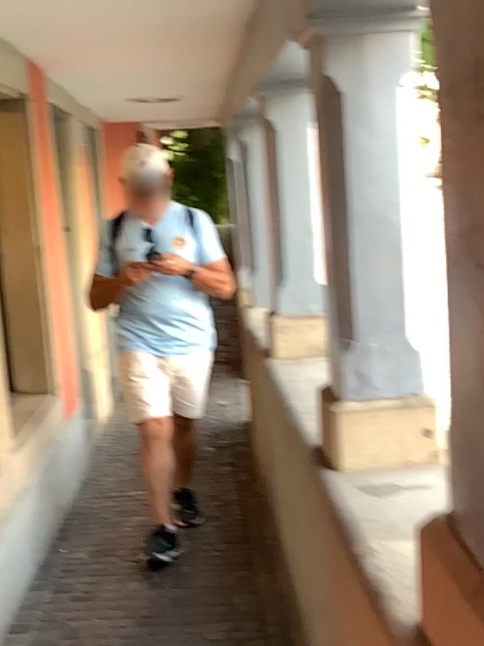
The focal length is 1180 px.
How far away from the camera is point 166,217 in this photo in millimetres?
4730

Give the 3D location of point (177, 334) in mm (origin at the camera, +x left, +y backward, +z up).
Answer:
(258, -4703, -44)

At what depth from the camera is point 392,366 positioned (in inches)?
118

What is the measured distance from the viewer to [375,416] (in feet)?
10.0

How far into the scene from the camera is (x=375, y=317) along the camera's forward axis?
3.04m

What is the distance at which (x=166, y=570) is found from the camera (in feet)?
14.4

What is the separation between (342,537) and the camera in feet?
8.77

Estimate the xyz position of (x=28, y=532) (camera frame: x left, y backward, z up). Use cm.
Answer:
(81, -440, -79)

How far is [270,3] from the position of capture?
4.44 m

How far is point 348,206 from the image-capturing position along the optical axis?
2985 mm

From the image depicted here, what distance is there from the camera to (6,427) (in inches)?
175
